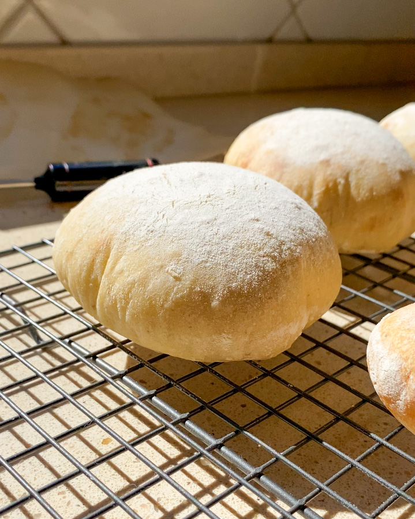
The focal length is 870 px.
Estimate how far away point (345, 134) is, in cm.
46.6
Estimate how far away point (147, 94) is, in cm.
65.8
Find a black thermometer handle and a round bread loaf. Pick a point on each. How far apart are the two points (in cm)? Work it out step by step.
Black thermometer handle: at (83, 177), depth ≈ 53.2 cm
Round bread loaf: at (198, 261), depth ≈ 38.0 cm
Gap across the image ≈ 8.9 cm
Depth gap = 53.2 − 38.0 = 15.2 cm
Straight-line distance = √(gap across the image² + depth gap²) = √(8.9² + 15.2²) = 17.6 cm
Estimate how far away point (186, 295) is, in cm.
37.7
